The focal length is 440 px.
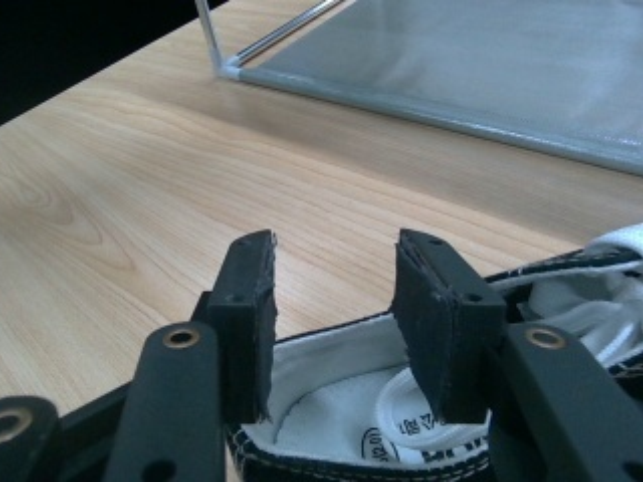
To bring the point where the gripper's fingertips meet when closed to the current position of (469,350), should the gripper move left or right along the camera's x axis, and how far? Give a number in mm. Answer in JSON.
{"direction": "right", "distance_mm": 22}

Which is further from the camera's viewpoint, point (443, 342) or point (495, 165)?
point (495, 165)

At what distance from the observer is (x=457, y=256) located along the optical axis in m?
0.090

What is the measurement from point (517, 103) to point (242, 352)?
289 millimetres

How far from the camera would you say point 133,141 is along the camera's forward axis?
349mm

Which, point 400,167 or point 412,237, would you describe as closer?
point 412,237

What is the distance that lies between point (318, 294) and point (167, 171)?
165 millimetres

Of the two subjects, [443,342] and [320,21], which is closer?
[443,342]

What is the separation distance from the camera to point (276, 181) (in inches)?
11.12

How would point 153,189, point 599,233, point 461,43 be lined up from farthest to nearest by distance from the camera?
1. point 461,43
2. point 153,189
3. point 599,233

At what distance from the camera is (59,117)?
40.8cm

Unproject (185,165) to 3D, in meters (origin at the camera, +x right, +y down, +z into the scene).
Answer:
(-0.099, -0.055, 0.313)

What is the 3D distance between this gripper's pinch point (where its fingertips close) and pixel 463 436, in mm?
58

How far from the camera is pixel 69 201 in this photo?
305mm

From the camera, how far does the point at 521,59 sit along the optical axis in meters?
0.336

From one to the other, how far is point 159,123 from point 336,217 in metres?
0.204

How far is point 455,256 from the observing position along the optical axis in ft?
0.294

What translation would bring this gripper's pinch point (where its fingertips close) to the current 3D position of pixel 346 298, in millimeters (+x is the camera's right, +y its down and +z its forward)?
(9, 21, 98)

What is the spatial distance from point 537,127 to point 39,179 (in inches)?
14.27

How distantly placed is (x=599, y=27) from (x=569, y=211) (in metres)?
0.214

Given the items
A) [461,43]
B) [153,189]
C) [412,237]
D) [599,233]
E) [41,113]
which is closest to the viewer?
[412,237]

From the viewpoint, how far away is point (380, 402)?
5.06 inches

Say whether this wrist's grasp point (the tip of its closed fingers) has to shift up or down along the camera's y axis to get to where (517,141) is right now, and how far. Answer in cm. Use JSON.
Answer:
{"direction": "up", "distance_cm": 6.6}

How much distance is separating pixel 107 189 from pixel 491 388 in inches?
11.96

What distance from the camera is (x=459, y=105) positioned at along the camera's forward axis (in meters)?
0.306

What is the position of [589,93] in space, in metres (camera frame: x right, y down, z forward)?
(0.175, -0.097, 0.292)

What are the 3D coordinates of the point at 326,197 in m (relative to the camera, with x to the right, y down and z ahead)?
(0.003, -0.026, 0.263)
